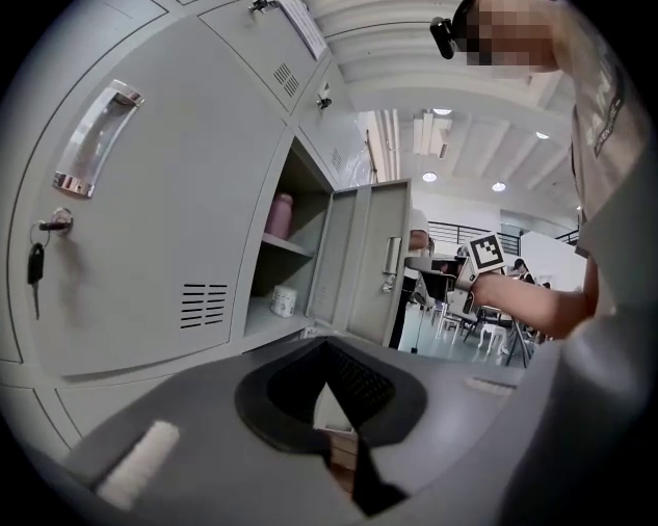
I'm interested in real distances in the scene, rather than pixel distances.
[INFO] the spot at pixel (193, 297)–the spot at pixel (404, 160) distance: 6.774 m
[INFO] depth of the spot at pixel (452, 294): 0.252 m
[INFO] the spot at pixel (193, 297) camera distance: 0.161 m
